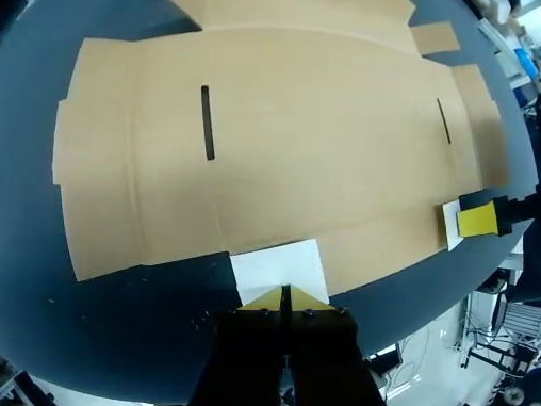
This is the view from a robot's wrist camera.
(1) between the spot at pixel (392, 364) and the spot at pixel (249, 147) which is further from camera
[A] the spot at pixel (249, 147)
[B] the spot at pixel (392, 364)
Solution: [B] the spot at pixel (392, 364)
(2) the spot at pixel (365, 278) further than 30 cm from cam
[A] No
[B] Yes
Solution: [A] No
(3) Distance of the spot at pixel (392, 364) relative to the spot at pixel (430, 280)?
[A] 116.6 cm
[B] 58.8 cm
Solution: [A] 116.6 cm
